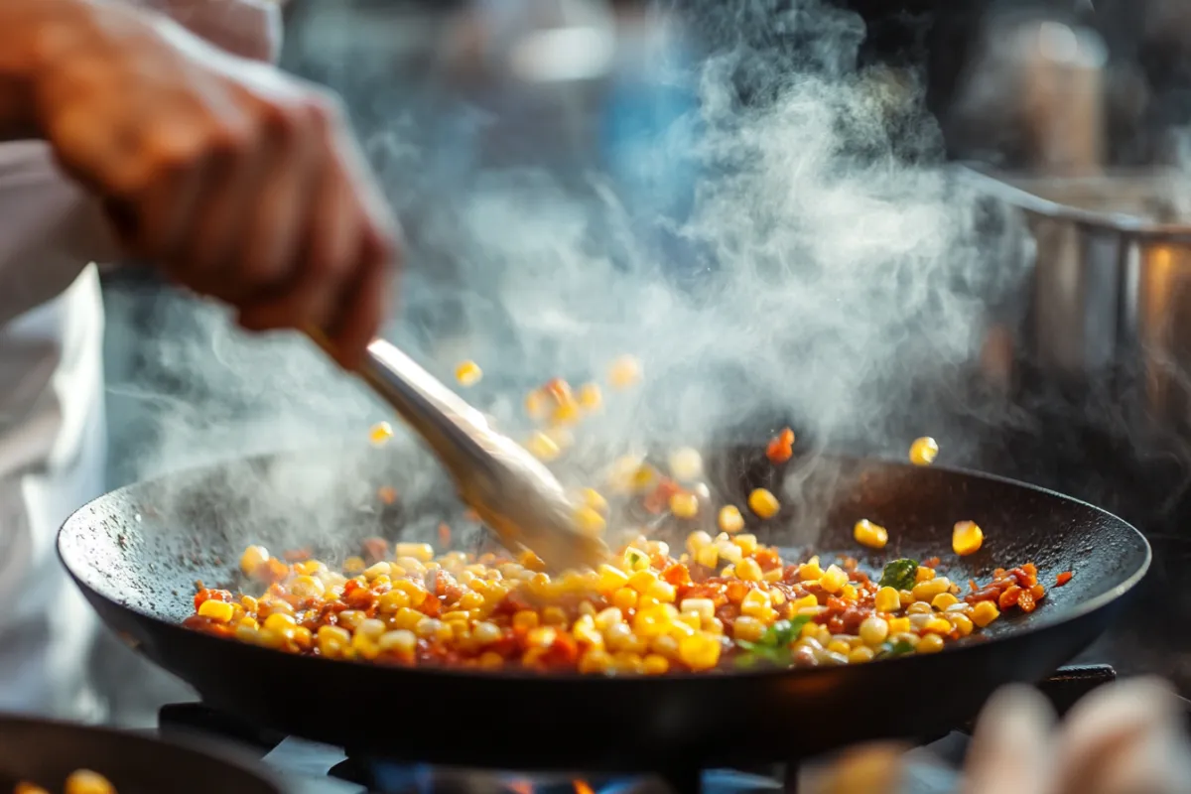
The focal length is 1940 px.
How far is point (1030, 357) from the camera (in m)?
0.830
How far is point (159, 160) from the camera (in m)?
0.455
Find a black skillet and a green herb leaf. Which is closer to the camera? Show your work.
Black skillet: at (592, 715), depth ~ 51.6 cm
Green herb leaf: at (772, 643), depth ~ 61.0 cm
Comparison: 51.6 < 61.0
Closer to the camera: black skillet
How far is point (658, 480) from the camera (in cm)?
77.2
